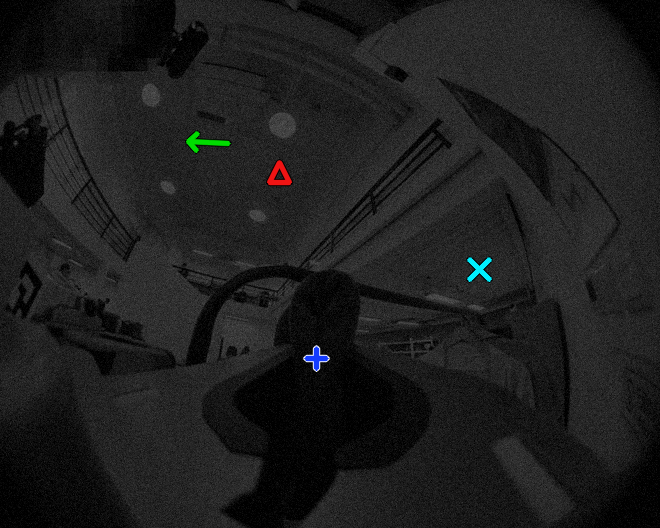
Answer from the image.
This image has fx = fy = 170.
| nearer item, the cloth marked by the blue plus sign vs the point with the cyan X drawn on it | The cloth marked by the blue plus sign. |
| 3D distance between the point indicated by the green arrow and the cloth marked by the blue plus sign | 5.01 metres. |
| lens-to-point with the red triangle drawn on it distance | 3.76 metres. |
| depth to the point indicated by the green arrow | 2.61 metres. |
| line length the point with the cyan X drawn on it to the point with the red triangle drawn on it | 4.69 metres. |
